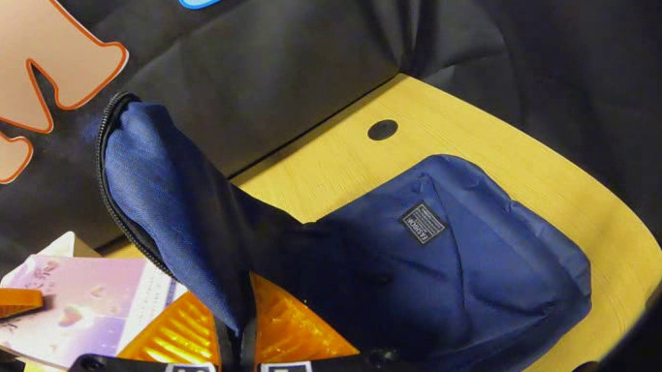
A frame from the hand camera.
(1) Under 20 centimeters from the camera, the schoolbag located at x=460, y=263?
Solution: no
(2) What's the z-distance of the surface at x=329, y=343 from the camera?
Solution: About 9.3 centimeters.
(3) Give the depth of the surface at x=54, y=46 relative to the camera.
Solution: About 26.7 centimeters.
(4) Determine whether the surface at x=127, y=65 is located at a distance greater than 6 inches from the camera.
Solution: yes
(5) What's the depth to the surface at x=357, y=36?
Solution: 51.6 centimeters from the camera.
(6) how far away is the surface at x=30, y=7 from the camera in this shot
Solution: About 20.4 centimeters.
